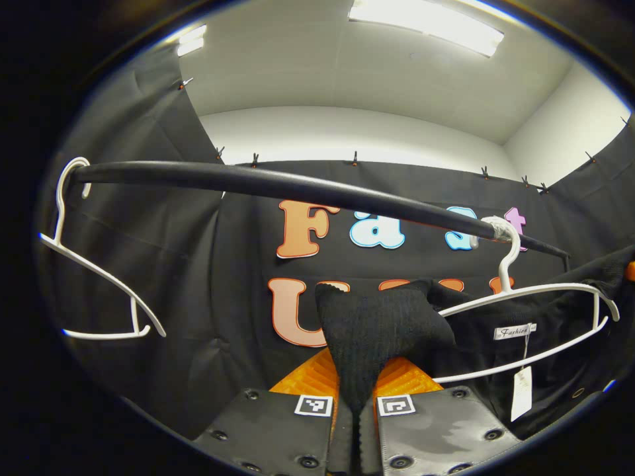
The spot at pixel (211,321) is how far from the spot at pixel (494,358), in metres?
Just about 0.974 m.
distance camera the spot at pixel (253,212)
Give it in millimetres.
The camera is 1002 mm from the spot at pixel (253,212).
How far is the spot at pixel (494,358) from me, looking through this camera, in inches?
That's 4.1 in.
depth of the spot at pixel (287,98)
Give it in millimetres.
The camera is 1692 mm from the spot at pixel (287,98).
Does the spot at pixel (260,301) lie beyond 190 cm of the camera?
No.
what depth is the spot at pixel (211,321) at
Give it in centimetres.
It's roughly 78.9 cm from the lens.
